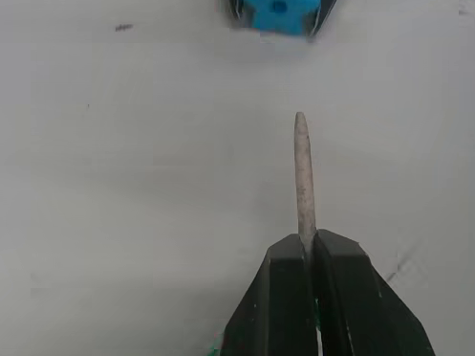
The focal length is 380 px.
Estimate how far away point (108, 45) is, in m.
0.160
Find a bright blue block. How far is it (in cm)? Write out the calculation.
Location: (282, 5)
Endpoints: (253, 8), (318, 8)
Apparent size = 318 - 253 = 65 px
Actual size ≈ 2.7 cm
Distance = focal length × actual size / apparent size = 380 × 2.7 / 65 = 15.8 cm
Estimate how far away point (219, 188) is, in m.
0.141
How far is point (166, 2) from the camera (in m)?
0.169
